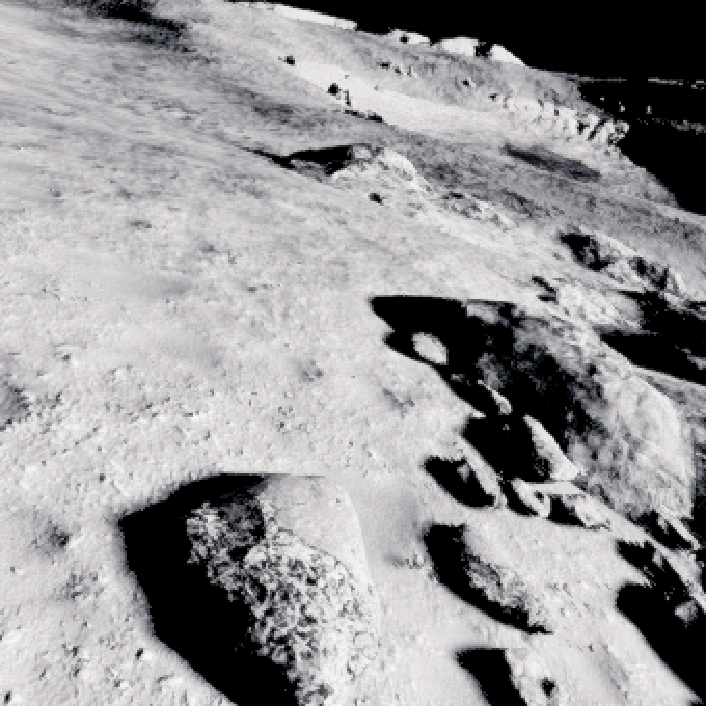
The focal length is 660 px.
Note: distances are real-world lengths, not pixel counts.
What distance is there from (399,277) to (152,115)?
3516 cm

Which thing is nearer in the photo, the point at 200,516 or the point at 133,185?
the point at 200,516

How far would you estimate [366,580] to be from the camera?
4314mm

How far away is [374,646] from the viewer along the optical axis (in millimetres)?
3892

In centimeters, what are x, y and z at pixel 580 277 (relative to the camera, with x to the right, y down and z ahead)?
(1033, -324, 3135)

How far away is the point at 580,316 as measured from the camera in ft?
71.4

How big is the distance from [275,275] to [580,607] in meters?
6.61

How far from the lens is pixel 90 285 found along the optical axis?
23.2 feet

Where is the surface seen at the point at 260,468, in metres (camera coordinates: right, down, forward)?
(-0.75, 0.95, 5.25)

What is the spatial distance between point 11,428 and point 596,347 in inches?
338

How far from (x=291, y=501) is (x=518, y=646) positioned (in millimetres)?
2025

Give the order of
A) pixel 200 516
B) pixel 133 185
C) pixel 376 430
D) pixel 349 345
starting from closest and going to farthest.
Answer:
pixel 200 516 < pixel 376 430 < pixel 349 345 < pixel 133 185

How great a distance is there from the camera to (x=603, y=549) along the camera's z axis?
6885 millimetres

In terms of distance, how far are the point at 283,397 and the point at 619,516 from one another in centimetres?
445

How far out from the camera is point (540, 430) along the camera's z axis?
26.6 ft

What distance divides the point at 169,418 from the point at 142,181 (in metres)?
8.65

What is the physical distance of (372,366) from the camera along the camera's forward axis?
27.5ft

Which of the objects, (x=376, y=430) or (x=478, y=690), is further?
(x=376, y=430)

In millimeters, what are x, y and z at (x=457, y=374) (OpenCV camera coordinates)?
(1455, 352, 9345)

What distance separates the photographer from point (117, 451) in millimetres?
4661

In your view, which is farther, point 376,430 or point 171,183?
point 171,183

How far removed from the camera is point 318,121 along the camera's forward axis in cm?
7586

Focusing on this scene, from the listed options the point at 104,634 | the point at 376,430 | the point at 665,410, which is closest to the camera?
the point at 104,634
